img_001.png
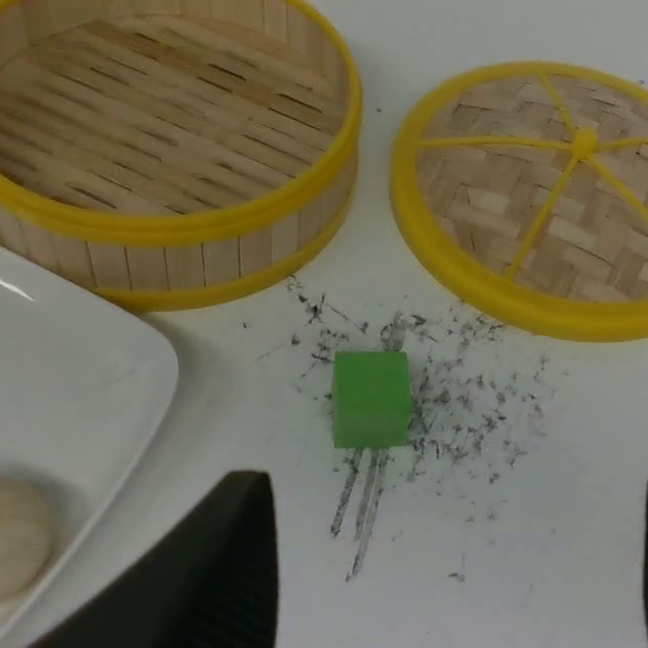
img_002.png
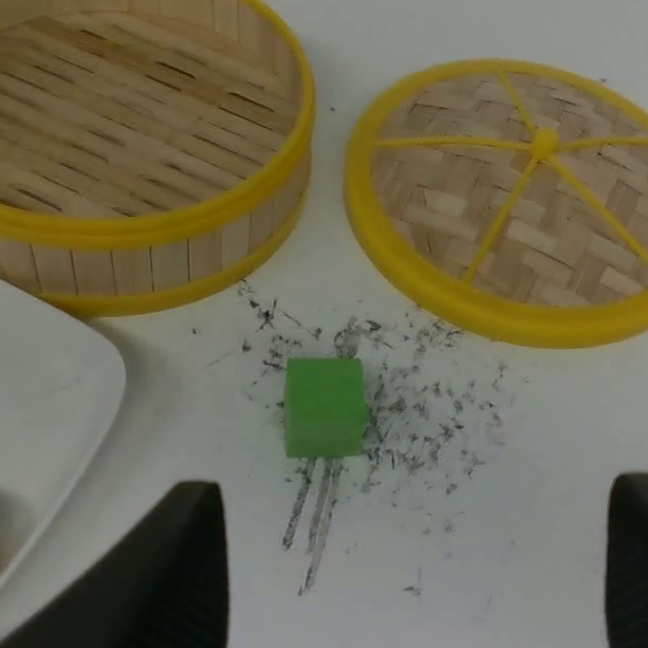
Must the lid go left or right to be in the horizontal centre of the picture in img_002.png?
Left

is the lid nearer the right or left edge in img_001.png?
Right

